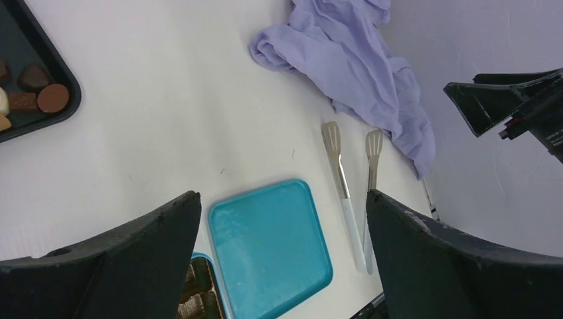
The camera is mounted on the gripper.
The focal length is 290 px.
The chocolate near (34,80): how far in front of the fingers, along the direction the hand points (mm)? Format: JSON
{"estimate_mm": 186}
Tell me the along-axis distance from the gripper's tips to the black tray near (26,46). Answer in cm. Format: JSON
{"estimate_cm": 22.5}
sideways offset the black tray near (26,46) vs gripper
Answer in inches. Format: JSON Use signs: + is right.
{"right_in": -11.4}
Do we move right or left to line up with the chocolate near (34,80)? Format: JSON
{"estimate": "left"}
